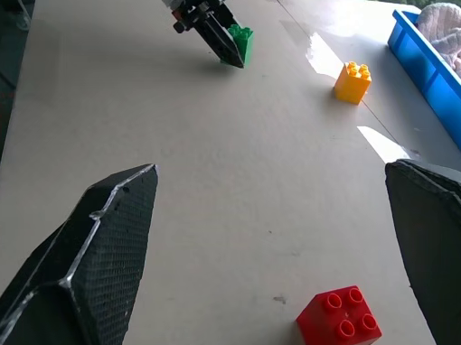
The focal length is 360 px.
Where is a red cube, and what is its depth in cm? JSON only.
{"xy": [336, 321], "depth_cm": 19.9}
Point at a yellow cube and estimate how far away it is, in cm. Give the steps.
Position in the image: (354, 79)
Endpoints: (345, 100), (361, 65)
Apparent size = sqrt((361 - 345)^2 + (100 - 65)^2) = 38 px
Actual size ≈ 4.7 cm
Depth = focal length * actual size / apparent size = 360 * 4.7 / 38 = 44.5 cm
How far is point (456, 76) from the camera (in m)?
0.429
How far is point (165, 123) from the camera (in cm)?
33.6
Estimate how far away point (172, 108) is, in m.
0.352
